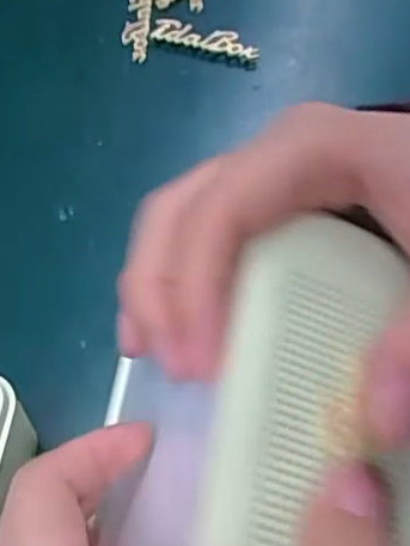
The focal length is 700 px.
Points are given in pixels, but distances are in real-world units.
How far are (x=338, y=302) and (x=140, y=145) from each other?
18.5cm

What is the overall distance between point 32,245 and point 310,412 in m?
0.182

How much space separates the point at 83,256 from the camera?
12.00 inches

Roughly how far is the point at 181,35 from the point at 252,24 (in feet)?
0.120

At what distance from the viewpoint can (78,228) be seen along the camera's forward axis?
1.017 ft

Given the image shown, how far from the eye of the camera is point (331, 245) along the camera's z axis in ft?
0.605

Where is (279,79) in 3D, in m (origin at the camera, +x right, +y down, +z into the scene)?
(0.036, -0.097, 0.355)

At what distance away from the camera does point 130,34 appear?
0.363 metres

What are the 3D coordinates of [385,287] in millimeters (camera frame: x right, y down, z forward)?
(46, 4, 186)

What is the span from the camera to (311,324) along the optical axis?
173 mm

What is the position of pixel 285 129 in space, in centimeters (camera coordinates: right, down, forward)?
(1.9, -3.5, 17.5)

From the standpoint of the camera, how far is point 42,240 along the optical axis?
30.9 centimetres

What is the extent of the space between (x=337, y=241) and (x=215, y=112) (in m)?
0.177

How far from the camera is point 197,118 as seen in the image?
0.346m

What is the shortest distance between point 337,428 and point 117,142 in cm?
21.0

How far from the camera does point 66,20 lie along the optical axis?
374 mm

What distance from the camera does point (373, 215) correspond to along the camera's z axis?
0.622 ft
